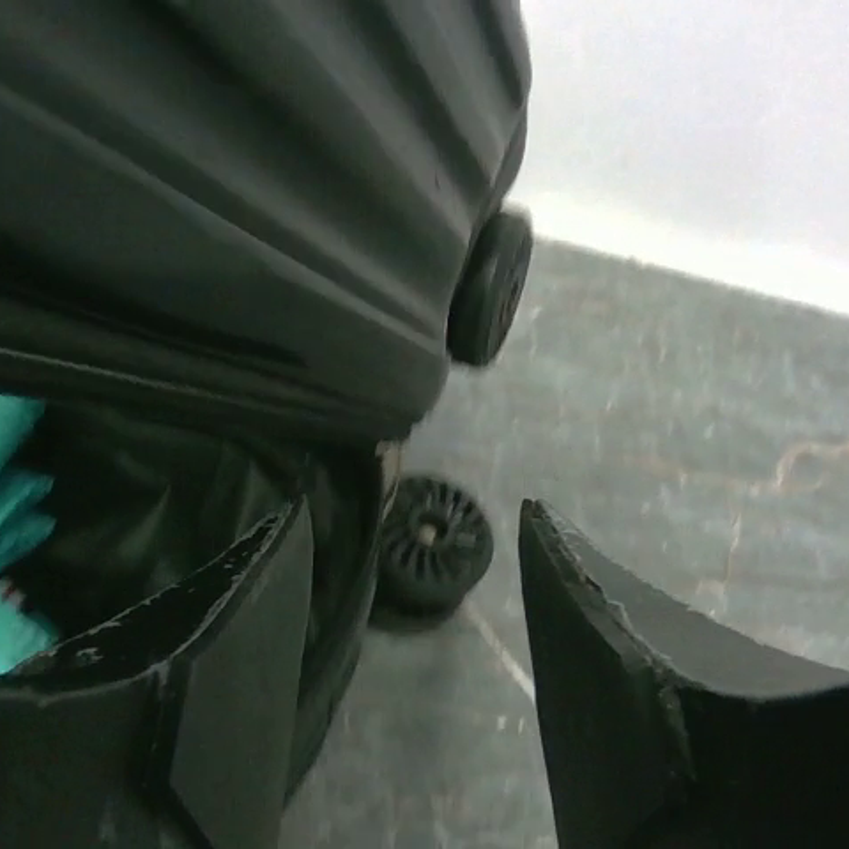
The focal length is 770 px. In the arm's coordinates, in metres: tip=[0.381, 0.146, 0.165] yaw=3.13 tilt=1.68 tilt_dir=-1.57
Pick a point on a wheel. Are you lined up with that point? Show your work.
Wheel: at (434, 547)
Going straight down, the gripper lands at: (380, 806)
Gap right in the picture ≈ 0.016 m
Gap up in the picture ≈ 0.083 m
Picture right, in the arm's axes = (cos(yaw), sin(yaw)) = (cos(3.13), sin(3.13)) = (-1.000, 0.012)
Picture up, in the arm's axes = (-sin(yaw), cos(yaw)) = (-0.012, -1.000)
Move = gap right * picture right + gap up * picture up = 0.016 * (-1.000, 0.012) + 0.083 * (-0.012, -1.000) = (-0.017, -0.083) m
Target = tip + move = (0.381, 0.146) + (-0.017, -0.083) = (0.364, 0.063) m
Distance to move = sqrt((-0.017)^2 + (-0.083)^2) = 0.085 m
Lined up (within 0.02 m)? 0.085 >= 0.02, so no
